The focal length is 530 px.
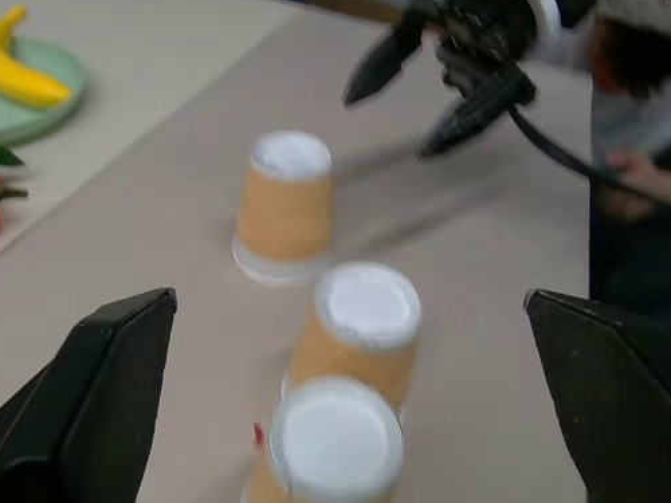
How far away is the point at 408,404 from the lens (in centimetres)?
30.2

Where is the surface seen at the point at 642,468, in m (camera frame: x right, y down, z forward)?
(0.041, 0.029, 0.071)

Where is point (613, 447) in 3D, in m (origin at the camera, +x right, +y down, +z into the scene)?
(0.040, 0.029, 0.077)

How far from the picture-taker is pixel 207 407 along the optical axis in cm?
28.3

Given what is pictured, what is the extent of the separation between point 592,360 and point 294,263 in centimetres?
28.0

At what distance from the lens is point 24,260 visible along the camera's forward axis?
1.123 ft

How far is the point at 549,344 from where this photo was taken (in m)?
0.095

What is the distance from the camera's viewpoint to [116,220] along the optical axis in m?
0.384

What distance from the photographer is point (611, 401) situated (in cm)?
7.9

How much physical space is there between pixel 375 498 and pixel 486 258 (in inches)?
10.10

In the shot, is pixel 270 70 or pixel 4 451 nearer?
pixel 4 451

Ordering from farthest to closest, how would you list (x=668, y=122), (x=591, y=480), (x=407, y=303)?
(x=668, y=122), (x=407, y=303), (x=591, y=480)

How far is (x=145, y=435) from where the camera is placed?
3.18 inches

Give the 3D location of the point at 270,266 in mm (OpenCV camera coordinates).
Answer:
(-44, 10, 353)

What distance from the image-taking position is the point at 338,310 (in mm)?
242

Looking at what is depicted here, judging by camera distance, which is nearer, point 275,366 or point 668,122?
point 275,366

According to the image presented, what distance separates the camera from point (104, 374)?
6.6 cm

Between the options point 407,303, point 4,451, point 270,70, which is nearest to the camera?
point 4,451

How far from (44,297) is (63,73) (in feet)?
0.944

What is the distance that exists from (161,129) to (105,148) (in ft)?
0.186

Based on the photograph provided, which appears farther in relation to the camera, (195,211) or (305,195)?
(195,211)

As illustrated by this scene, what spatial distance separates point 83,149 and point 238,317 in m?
0.228

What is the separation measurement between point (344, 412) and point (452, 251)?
9.11 inches
